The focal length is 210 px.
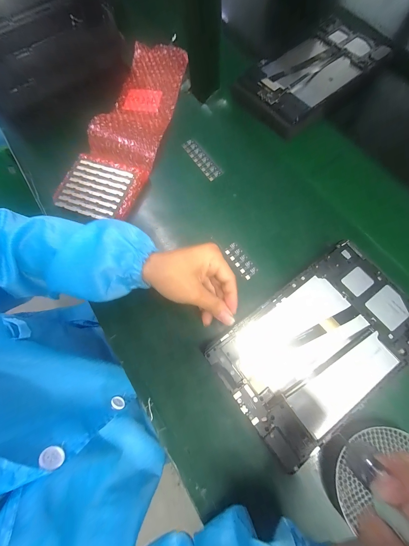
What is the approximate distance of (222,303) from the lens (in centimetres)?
23.3

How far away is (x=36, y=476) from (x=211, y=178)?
0.395 m

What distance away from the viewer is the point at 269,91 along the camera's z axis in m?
0.369

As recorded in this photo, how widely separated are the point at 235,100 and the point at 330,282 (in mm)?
364

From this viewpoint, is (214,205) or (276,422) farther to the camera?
(214,205)

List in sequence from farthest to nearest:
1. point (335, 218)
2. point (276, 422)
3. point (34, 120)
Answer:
point (34, 120), point (335, 218), point (276, 422)

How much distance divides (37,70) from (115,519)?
0.632m

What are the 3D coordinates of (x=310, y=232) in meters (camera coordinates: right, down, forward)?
(0.157, -0.059, 0.307)

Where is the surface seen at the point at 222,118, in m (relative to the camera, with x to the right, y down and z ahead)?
(0.033, -0.283, 0.383)

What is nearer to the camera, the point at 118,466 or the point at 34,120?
the point at 118,466

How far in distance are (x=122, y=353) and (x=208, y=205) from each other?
25.6 centimetres

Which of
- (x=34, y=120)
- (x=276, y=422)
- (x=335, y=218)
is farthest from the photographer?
(x=34, y=120)

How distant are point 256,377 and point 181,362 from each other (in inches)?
3.88

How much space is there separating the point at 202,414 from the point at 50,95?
0.571 metres

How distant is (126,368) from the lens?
277 millimetres

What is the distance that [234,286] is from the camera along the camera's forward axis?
0.763 feet

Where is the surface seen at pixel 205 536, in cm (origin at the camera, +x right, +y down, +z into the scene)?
(0.1, 26.4, 21.0)

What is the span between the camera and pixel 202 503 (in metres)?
0.232

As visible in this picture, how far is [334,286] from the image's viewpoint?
0.266 m

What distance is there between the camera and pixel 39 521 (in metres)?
0.156

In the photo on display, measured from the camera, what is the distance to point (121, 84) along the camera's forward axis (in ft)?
1.355

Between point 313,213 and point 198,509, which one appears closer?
point 198,509

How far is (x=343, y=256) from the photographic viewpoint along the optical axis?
0.276 m
